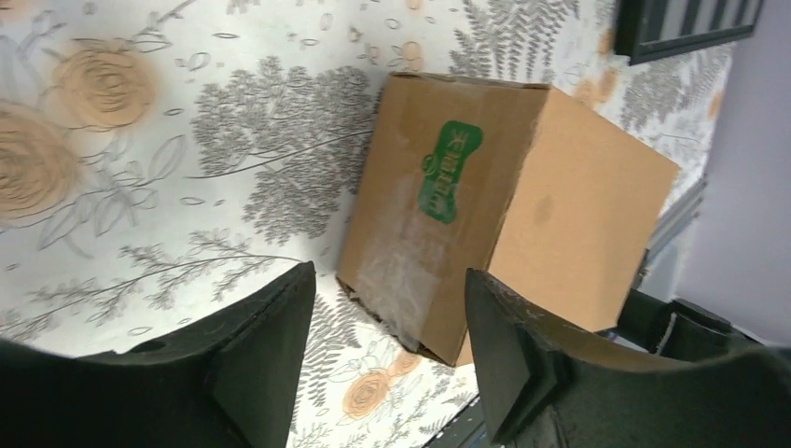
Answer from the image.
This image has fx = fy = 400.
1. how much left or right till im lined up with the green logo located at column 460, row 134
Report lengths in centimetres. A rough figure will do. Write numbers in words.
right three centimetres
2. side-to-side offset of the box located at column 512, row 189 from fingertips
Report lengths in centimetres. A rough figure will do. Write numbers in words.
right five centimetres
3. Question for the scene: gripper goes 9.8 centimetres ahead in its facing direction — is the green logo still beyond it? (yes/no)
no
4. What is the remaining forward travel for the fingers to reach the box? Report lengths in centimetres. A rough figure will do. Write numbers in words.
three centimetres
